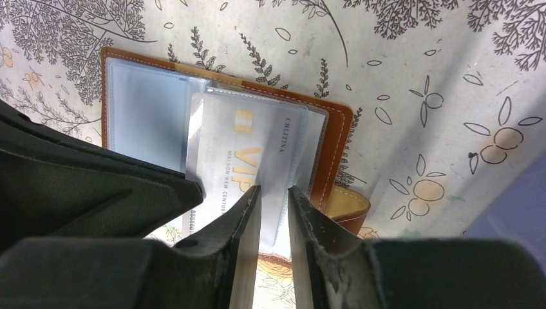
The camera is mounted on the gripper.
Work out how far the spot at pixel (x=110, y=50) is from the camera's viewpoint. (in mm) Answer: 173 mm
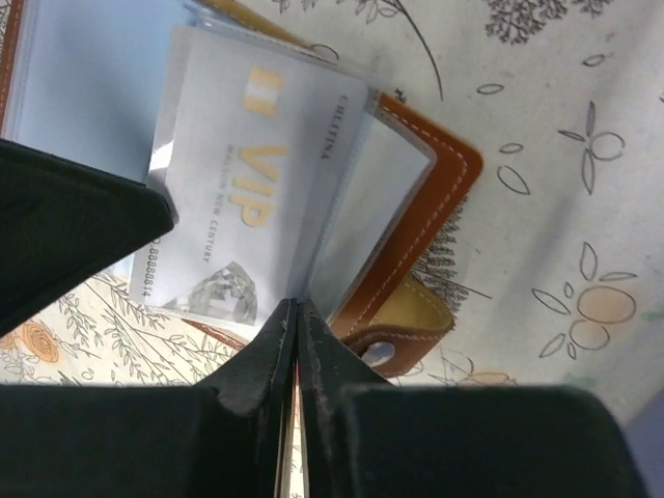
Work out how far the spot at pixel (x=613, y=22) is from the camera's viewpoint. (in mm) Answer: 99 mm
